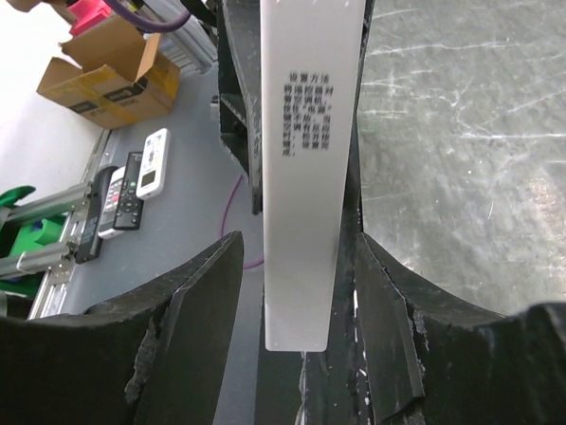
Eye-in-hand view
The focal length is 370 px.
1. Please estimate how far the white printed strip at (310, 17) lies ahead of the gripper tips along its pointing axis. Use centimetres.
Roughly 2.3 cm.
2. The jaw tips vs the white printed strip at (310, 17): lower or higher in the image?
Lower.
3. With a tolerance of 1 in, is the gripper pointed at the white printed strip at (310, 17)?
No.
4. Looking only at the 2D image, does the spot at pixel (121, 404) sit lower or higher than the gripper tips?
Lower.
